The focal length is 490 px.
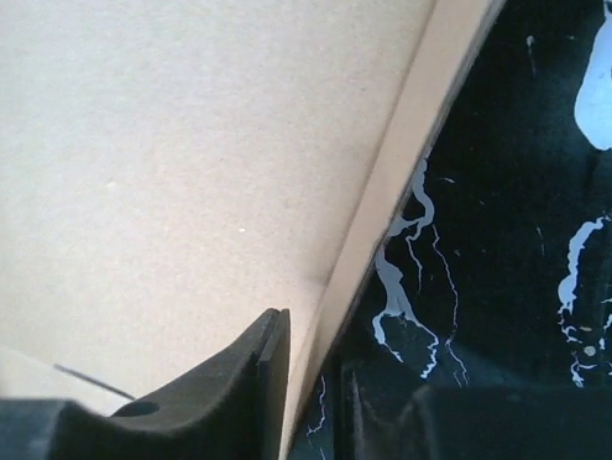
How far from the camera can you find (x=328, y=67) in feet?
0.46

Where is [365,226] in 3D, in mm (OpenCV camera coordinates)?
(19, -1, 152)

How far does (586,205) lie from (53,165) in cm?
19.6

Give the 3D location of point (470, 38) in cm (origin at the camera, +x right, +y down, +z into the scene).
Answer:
(3.8, -4.4, 11.3)

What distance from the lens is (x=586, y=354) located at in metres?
0.12

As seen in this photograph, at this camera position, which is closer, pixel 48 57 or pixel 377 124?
pixel 377 124

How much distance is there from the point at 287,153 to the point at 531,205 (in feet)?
0.24

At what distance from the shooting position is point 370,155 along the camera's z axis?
0.469 feet

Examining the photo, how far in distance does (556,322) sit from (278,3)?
115mm

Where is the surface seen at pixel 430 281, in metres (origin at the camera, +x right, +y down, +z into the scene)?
(0.038, 0.015, 0.144)

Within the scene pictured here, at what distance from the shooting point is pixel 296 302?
177 mm

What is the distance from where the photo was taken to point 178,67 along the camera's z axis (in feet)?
0.53

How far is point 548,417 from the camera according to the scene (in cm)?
3.5

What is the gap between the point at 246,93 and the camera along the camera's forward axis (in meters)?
0.15

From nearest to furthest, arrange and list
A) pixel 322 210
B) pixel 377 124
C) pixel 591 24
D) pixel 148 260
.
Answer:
1. pixel 591 24
2. pixel 377 124
3. pixel 322 210
4. pixel 148 260

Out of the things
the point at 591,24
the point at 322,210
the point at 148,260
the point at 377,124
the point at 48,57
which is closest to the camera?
the point at 591,24

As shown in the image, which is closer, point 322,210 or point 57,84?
point 322,210

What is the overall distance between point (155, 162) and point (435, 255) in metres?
0.11

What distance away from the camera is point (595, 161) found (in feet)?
0.34

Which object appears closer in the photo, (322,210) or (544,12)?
(544,12)

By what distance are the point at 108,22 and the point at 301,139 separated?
77 mm

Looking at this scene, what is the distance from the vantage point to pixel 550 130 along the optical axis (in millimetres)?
108
